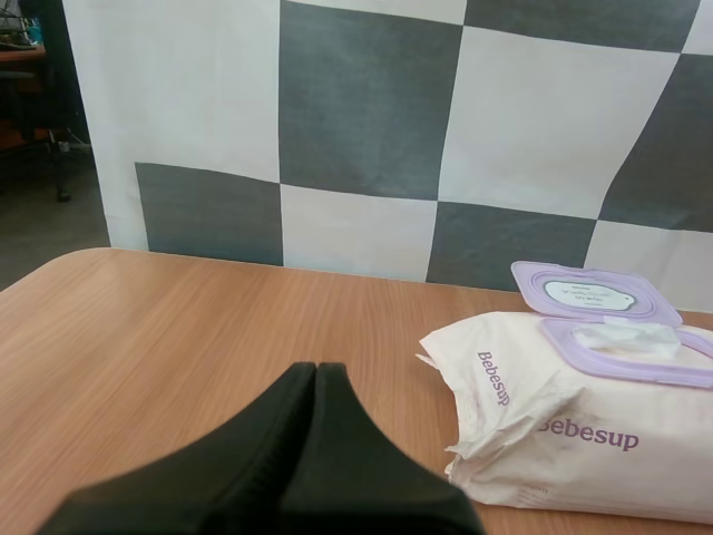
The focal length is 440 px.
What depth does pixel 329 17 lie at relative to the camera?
352 mm

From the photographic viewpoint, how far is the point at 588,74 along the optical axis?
13.14 inches

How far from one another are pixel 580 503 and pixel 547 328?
0.310ft

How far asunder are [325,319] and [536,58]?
27.3 centimetres

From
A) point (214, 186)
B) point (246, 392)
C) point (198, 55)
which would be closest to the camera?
point (246, 392)

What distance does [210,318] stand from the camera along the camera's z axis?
371 millimetres

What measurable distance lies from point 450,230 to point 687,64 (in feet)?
0.724

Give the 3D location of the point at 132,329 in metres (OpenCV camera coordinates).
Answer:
(-0.189, 0.051, 0.350)

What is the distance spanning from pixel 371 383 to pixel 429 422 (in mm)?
51

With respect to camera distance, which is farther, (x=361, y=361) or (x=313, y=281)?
(x=313, y=281)

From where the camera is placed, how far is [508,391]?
24.6cm

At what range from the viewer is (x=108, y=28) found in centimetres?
37.8

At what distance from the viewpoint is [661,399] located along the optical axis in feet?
0.708

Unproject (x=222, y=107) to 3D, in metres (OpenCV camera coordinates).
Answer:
(-0.130, -0.145, 0.394)

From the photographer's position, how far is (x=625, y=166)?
0.376 metres

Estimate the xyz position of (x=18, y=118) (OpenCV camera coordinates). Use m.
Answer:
(-2.025, -0.867, 2.513)

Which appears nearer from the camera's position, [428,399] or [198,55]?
[428,399]

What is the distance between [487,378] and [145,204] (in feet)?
1.266

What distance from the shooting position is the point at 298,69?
0.372 metres

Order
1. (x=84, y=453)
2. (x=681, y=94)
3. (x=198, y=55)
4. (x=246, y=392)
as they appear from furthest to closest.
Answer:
1. (x=198, y=55)
2. (x=681, y=94)
3. (x=246, y=392)
4. (x=84, y=453)

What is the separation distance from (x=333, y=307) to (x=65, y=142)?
3651 millimetres

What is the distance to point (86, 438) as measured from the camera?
0.258 m
